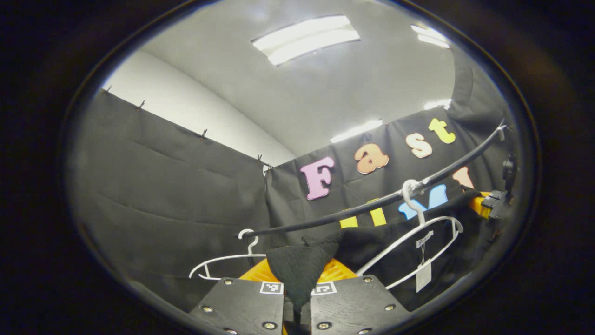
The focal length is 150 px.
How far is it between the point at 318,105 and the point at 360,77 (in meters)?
0.843

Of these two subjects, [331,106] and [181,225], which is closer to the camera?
[181,225]

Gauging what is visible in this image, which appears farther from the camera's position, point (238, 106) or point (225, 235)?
point (238, 106)

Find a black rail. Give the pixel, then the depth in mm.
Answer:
(362, 207), 254 mm

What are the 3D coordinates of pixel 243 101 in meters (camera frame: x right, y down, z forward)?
(-0.852, -1.227, 2.037)

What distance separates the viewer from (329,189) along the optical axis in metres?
1.052

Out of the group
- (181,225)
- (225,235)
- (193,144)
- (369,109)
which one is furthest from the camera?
(369,109)

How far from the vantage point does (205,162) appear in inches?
38.12

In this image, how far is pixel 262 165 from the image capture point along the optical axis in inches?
59.12

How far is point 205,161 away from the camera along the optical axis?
3.185 feet

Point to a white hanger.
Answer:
[413,237]

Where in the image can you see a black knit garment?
[371,242]

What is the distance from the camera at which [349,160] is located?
109.7 cm

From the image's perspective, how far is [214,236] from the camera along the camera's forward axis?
693 millimetres

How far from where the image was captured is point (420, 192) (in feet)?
0.672

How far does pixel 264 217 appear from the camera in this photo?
3.555ft

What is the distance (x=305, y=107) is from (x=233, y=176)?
5.629ft

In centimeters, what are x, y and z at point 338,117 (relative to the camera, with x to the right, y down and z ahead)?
(69.4, -98.7, 233.1)

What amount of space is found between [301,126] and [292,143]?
0.510 meters

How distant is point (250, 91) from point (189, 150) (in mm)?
1551
